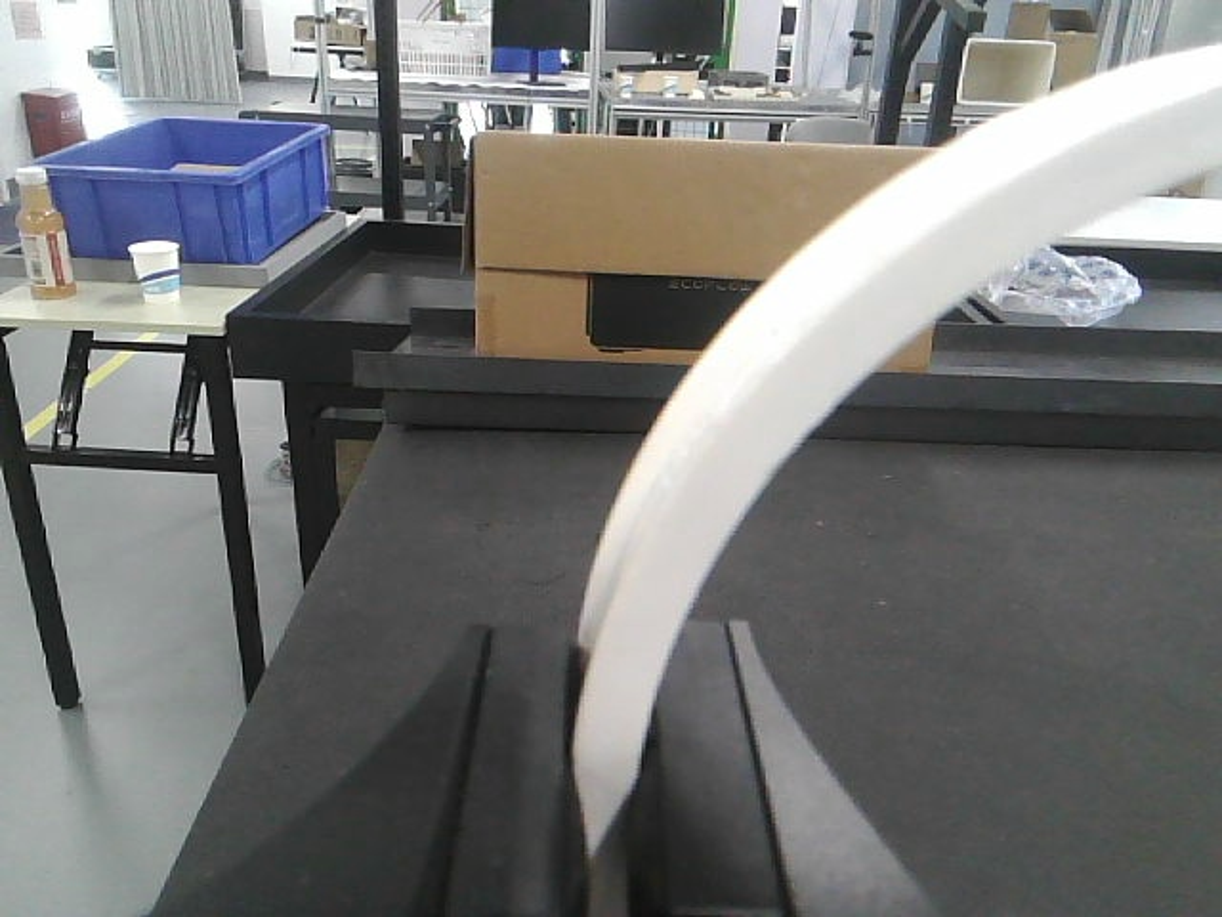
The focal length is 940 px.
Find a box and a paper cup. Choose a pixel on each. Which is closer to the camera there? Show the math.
Box: pixel (617, 247), depth ≈ 90.1 cm
Paper cup: pixel (155, 258), depth ≈ 137.5 cm
Depths: 90.1 < 137.5
Answer: box
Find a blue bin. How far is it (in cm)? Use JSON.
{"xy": [128, 186], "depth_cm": 142.8}
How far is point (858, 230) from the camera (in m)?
0.081
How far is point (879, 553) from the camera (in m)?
0.770
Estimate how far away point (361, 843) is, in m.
0.070
